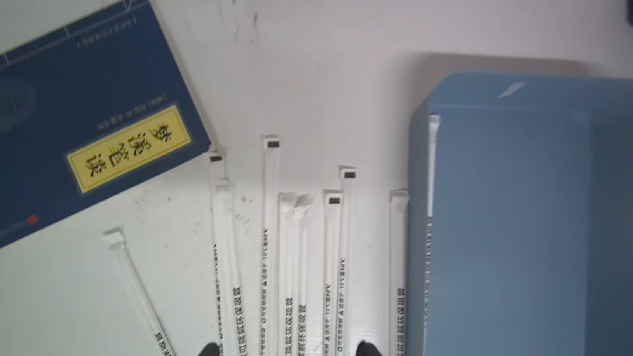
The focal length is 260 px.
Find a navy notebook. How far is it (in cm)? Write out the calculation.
Position in the image: (70, 118)
Edge pixels: (31, 42), (101, 200)
Apparent size = sqrt((101 - 31)^2 + (200 - 42)^2) = 173 px
True size ≈ 12.8 cm
Depth = focal length * true size / apparent size = 260 * 12.8 / 173 = 19.2 cm
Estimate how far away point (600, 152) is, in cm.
23.4
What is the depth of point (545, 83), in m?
0.200
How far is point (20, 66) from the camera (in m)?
0.202
